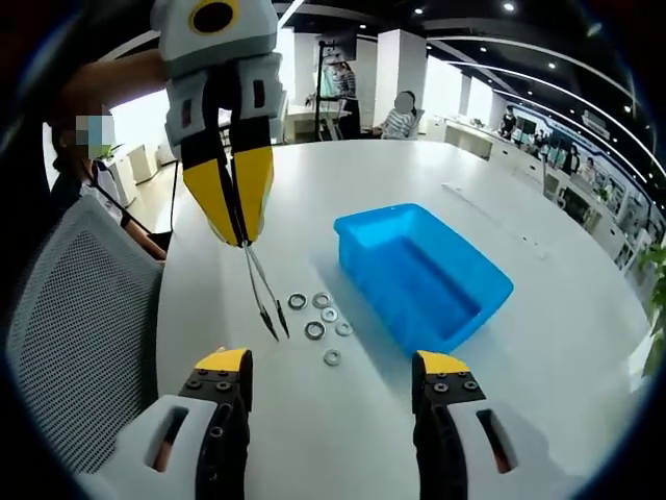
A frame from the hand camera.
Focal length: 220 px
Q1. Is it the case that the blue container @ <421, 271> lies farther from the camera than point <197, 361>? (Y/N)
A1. Y

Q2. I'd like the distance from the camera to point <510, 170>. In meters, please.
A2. 1.718

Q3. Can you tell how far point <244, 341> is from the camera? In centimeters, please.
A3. 17.5

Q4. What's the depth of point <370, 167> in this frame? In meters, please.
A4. 0.515

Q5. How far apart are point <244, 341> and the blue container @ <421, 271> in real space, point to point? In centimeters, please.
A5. 20.5

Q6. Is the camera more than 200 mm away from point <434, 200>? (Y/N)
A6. Y

